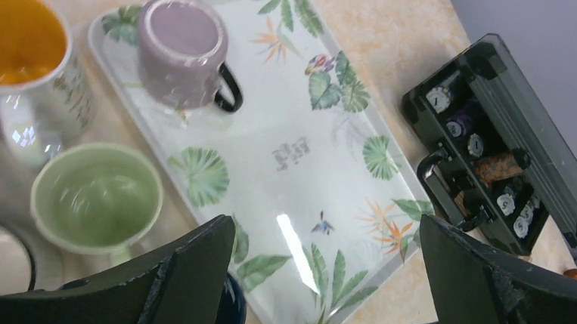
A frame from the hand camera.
(1) Is the gripper currently to the right of the green mug @ (x=97, y=190), so that it must move left?
Solution: yes
(2) lateral delta fingertips to the white mug @ (x=48, y=111)
In cm, please. Roughly is fine. Digits only. Use signs: + is right.
Solution: -22
(3) The lilac mug @ (x=183, y=41) closer than 10 cm to the fingertips?
Solution: no
(4) From the fingertips, how far forward (along the gripper axis) is the white mug @ (x=48, y=111) in cm? Roughly is fine. Digits only.
Solution: 13
